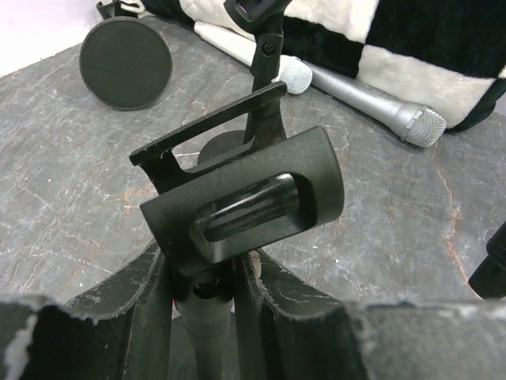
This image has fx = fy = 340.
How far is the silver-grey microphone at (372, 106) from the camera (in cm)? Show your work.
True span: about 18.5 cm
Endpoints: (312, 83), (442, 133)
Span in pixels = sqrt((442 - 312)^2 + (133 - 83)^2) = 139 px
Depth = focal length * true span / span in pixels = 340 * 18.5 / 139 = 45.3 cm
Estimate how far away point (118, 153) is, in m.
0.407
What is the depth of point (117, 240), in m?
0.333
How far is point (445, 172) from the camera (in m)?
0.420
